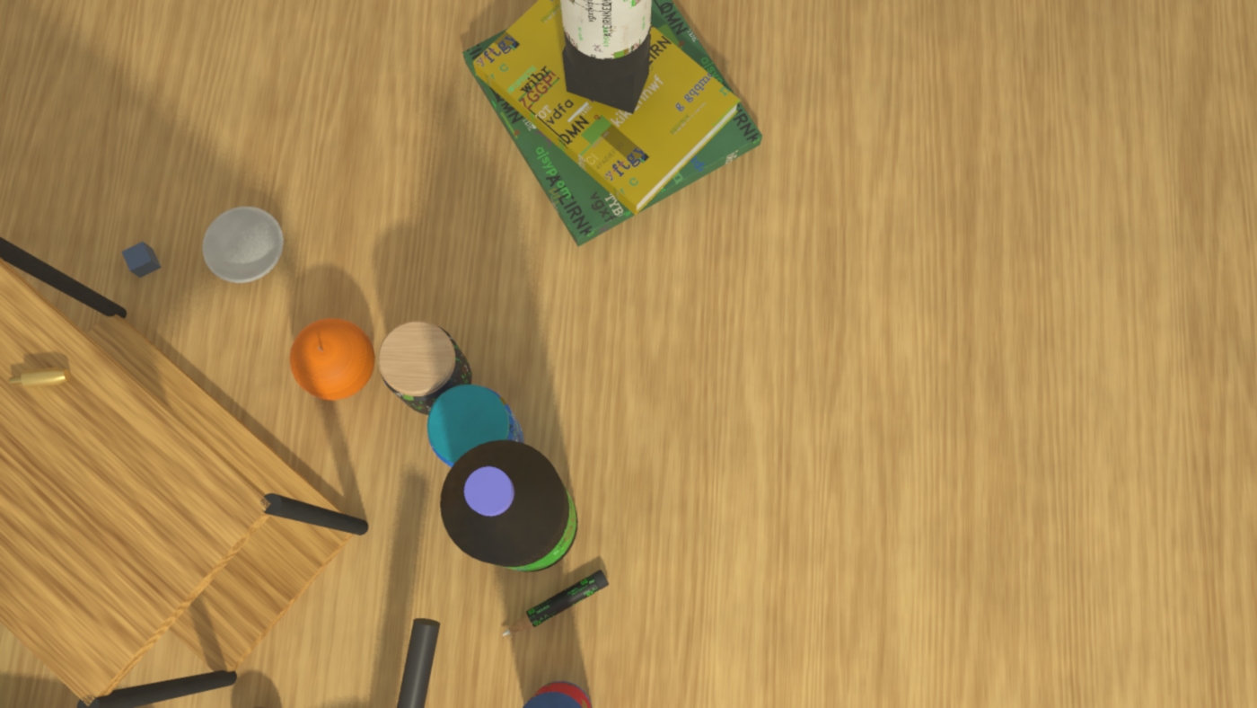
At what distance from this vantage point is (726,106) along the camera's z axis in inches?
39.80

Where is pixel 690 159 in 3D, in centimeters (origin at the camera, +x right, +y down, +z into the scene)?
(6.1, -19.1, 102.5)

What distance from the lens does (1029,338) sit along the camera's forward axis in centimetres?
100.9

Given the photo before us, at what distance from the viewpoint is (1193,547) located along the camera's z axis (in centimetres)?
96.4

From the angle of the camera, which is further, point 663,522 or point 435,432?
point 663,522

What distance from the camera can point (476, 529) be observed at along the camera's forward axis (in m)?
0.702

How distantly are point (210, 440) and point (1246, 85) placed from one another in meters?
1.086

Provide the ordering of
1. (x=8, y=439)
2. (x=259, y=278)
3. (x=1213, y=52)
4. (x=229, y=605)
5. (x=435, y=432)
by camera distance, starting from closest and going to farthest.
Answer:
(x=8, y=439)
(x=435, y=432)
(x=229, y=605)
(x=259, y=278)
(x=1213, y=52)

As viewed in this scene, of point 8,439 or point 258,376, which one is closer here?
point 8,439

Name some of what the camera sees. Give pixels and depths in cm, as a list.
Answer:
- block [141, 259]: 100.0 cm
- book [601, 129]: 100.5 cm

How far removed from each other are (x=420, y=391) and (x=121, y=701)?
0.320 m

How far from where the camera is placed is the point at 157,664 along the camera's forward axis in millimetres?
937

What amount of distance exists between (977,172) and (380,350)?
0.611 meters

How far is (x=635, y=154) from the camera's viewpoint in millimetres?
999

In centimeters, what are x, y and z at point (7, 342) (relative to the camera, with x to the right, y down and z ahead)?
(-44.3, -0.8, 74.5)

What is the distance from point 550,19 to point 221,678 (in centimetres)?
68.2

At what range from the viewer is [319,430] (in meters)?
0.986

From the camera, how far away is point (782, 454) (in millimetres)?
983
